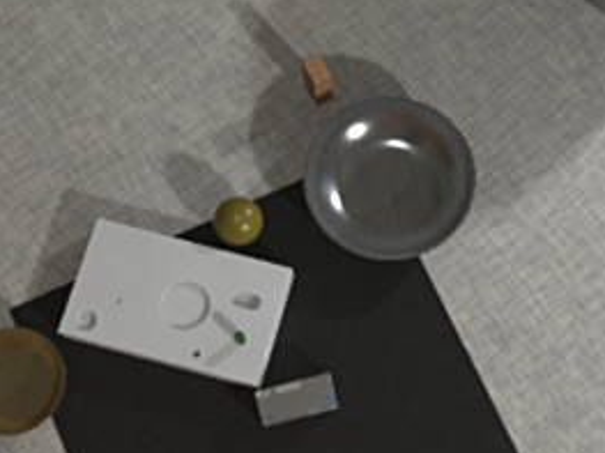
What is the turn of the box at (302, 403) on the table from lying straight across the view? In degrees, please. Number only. 14
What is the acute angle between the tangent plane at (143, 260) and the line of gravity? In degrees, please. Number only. 90
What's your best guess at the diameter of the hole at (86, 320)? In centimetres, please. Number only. 1.8
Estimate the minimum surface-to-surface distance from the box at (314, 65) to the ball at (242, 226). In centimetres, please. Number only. 11.3
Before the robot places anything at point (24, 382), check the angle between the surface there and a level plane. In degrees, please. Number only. 0
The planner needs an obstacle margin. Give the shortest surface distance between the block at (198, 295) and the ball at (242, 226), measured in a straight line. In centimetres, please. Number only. 0.8
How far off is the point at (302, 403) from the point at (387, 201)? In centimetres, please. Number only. 19.9
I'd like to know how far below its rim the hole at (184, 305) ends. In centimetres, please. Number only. 0.3
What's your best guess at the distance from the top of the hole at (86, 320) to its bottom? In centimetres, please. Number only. 0.4
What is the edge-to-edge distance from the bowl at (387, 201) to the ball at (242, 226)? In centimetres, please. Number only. 4.3
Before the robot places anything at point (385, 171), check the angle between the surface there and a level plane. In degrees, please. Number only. 0
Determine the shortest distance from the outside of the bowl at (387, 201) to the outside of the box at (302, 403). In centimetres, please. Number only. 10.3
